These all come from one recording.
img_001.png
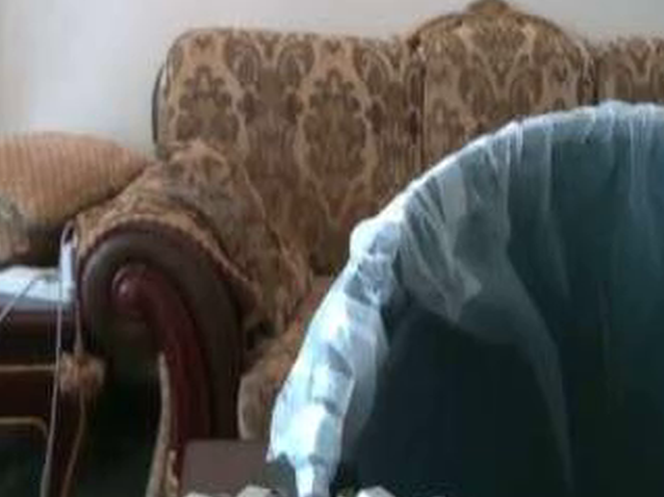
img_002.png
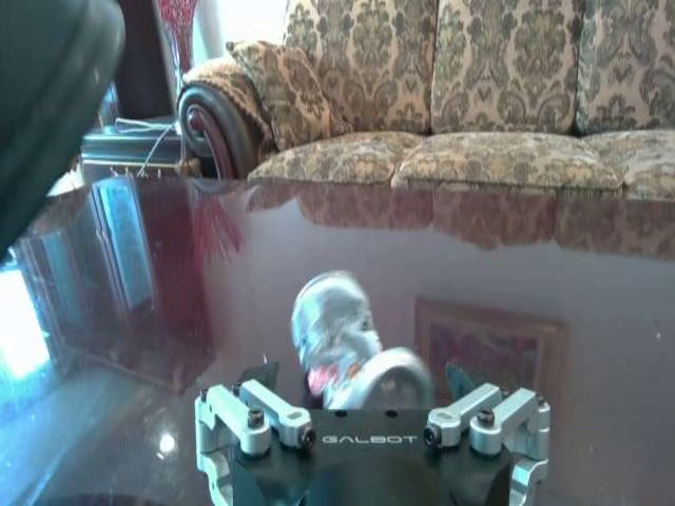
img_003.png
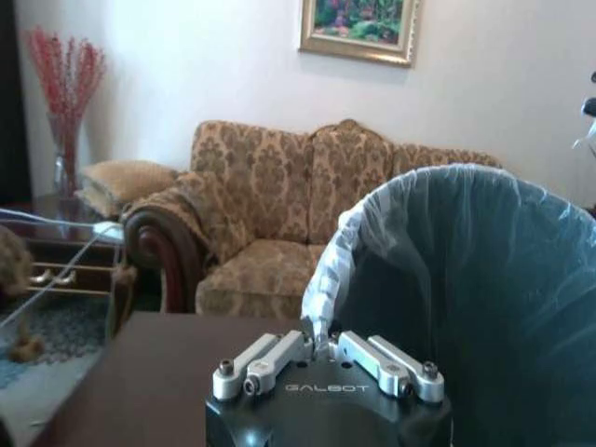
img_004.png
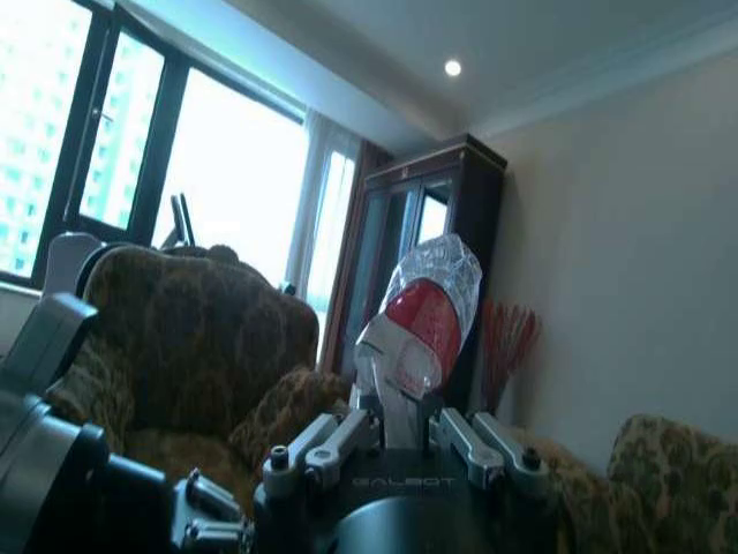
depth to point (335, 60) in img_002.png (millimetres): 1604
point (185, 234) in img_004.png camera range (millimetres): 2641
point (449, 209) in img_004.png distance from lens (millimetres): 2741
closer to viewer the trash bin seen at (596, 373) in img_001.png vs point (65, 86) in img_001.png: trash bin seen at (596, 373) in img_001.png
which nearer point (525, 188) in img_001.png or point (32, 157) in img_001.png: point (525, 188) in img_001.png
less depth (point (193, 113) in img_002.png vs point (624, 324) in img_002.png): point (624, 324) in img_002.png
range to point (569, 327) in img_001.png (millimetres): 268
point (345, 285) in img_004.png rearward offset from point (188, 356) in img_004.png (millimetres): 2480
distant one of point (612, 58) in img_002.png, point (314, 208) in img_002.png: point (612, 58) in img_002.png
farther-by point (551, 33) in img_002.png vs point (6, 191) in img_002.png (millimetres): 1109
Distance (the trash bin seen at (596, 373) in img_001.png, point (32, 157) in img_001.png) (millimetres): 1727
